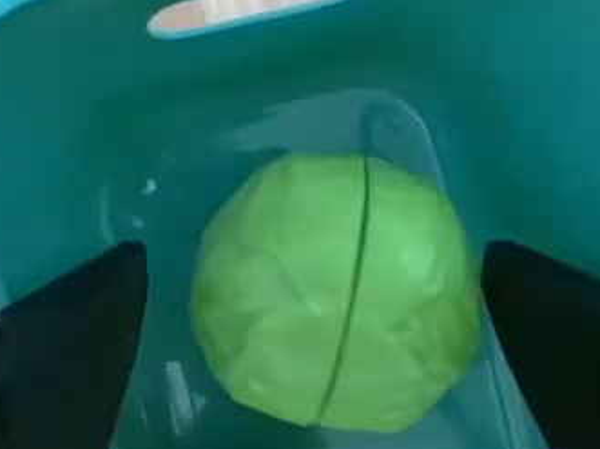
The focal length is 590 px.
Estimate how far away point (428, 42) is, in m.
0.107
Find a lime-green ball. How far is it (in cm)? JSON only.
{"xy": [338, 290], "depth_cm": 8.6}
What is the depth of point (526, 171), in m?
0.103
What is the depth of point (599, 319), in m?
0.076
